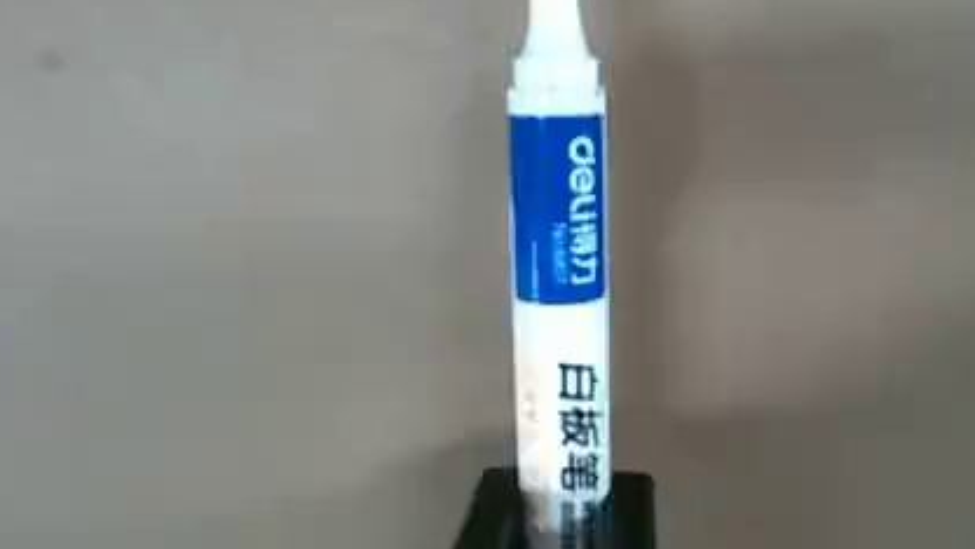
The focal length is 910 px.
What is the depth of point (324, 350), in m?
0.178
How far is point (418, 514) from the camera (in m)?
0.183
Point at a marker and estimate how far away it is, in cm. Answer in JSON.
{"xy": [558, 242], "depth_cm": 12.8}
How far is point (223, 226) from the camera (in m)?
0.175
